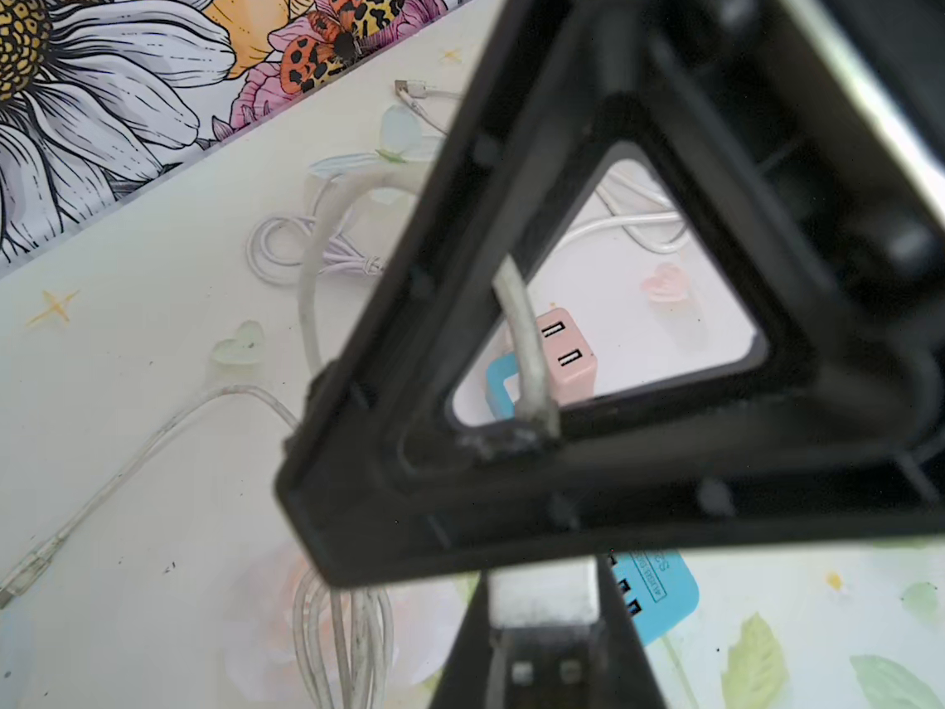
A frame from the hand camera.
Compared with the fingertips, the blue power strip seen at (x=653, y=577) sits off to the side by 51 mm right.
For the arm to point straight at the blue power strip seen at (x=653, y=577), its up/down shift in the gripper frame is 161 mm down.
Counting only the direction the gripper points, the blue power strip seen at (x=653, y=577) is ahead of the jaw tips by 123 mm.
